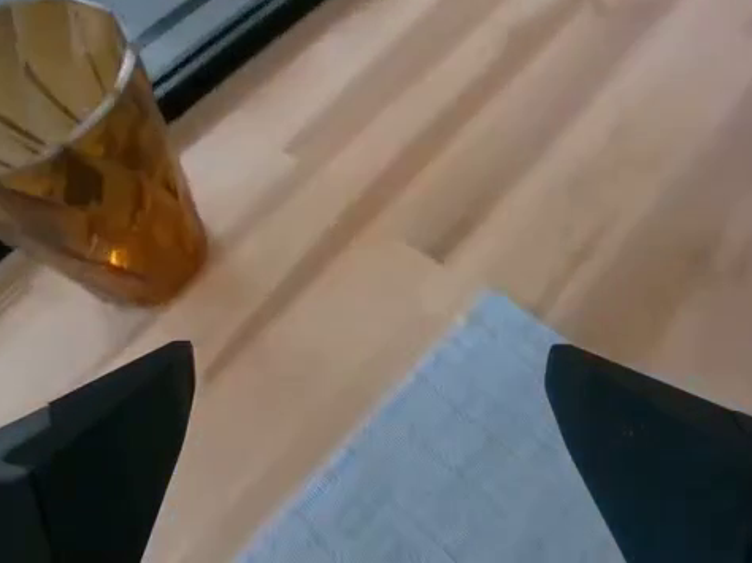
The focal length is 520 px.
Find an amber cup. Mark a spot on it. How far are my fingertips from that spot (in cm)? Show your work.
Where the fingertips would meet: pixel (381, 372), depth ~ 11.0 cm
Amber cup: pixel (18, 121), depth ~ 21.0 cm
Forward = object depth - fingertip depth = 21.0 - 11.0 = 10.0 cm
Right of the fingertips ~ -14.0 cm
Down from the fingertips ~ -8.5 cm
Total distance = sqrt(forward**2 + right**2 + down**2) = sqrt(10.0**2 + (-14.0)**2 + (-8.5)**2) = 19.2 cm
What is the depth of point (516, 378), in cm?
22.0
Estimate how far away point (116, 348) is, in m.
0.251
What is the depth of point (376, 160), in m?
0.284
